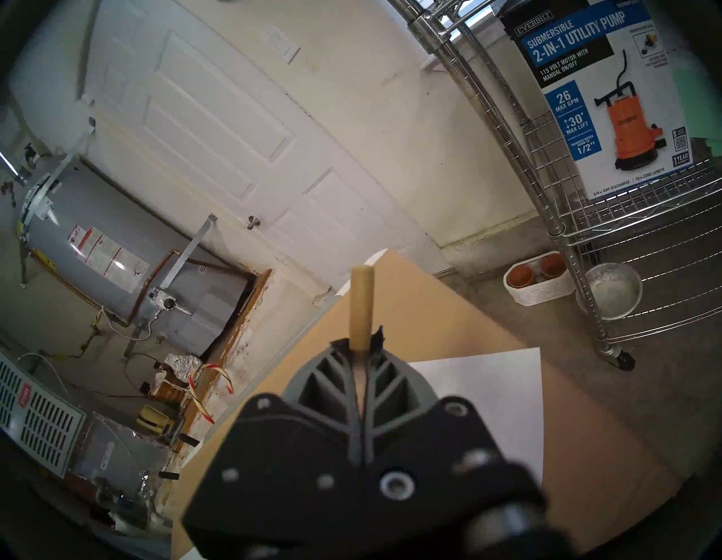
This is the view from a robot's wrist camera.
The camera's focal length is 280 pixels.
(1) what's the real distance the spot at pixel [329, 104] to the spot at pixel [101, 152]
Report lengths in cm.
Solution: approx 149.3 cm
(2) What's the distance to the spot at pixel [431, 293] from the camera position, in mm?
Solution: It's roughly 307 mm from the lens.
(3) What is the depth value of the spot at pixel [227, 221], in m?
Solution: Depth: 1.534 m.
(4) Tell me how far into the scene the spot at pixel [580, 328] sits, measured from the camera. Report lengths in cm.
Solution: Depth: 81.2 cm.
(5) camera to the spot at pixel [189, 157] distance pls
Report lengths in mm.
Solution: Close to 1260 mm.
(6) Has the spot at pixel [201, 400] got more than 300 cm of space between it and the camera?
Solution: no
